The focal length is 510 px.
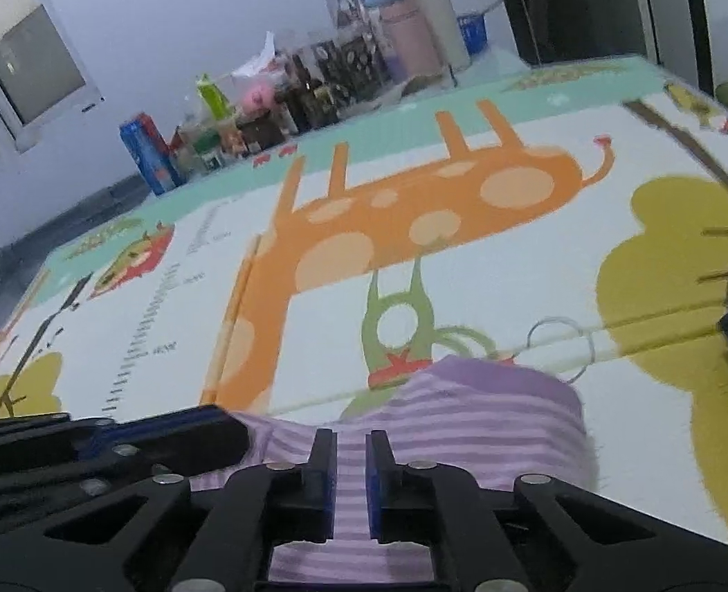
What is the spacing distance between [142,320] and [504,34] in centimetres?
138.7

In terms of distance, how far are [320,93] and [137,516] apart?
0.853m

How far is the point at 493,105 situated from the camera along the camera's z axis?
66.6 centimetres

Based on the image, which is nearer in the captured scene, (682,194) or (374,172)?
(682,194)

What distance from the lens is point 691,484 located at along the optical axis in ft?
0.669

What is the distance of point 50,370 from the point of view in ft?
1.741

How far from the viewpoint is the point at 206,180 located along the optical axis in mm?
864

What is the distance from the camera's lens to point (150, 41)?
1387 millimetres

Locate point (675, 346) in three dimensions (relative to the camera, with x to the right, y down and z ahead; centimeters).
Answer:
(18.7, 2.9, 26.8)

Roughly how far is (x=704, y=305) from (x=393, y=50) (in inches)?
28.63

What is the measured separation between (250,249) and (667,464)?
0.459m

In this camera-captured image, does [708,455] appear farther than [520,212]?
No

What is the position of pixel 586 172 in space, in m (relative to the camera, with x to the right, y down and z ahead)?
(0.208, -0.117, 0.441)

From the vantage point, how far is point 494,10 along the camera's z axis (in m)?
1.360

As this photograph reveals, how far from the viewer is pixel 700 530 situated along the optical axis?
0.185m

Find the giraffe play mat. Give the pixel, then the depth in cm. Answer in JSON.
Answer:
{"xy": [493, 270], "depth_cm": 37.9}

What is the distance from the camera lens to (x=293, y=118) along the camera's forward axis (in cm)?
87.5

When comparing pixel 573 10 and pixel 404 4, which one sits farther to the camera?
pixel 573 10

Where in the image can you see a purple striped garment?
(493, 422)
